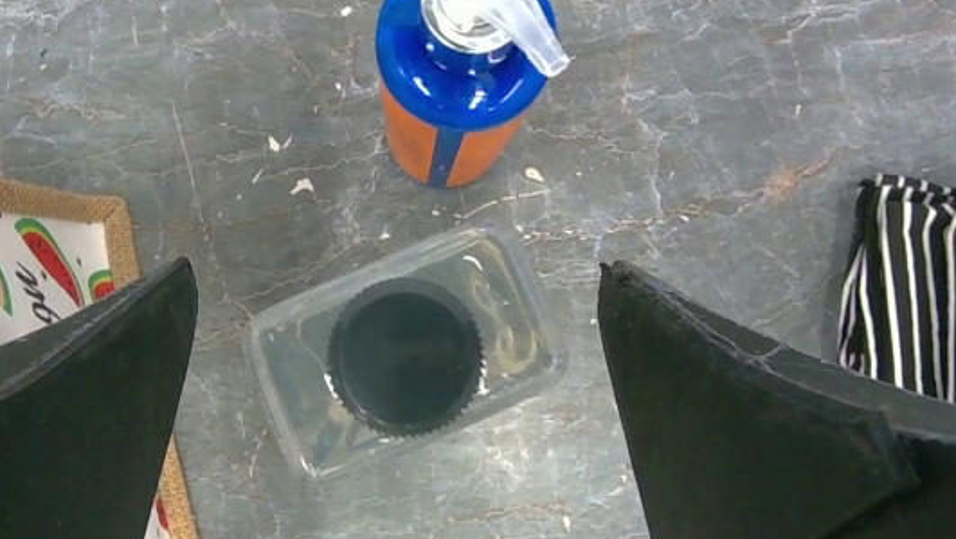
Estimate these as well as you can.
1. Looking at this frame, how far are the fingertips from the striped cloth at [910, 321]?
About 26.4 cm.
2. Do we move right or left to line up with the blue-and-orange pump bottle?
It's right for the blue-and-orange pump bottle.
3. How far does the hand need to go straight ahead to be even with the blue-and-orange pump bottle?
6.7 cm ahead.
